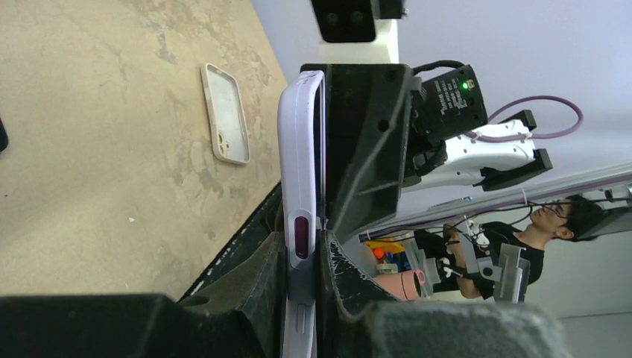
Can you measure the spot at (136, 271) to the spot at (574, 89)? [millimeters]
808 millimeters
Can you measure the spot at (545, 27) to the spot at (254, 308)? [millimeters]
763 millimeters
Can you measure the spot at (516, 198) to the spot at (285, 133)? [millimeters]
794 millimeters
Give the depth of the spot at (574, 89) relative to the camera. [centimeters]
63.6 centimeters
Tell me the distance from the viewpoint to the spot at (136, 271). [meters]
0.301 meters
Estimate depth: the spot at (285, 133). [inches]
4.2 inches
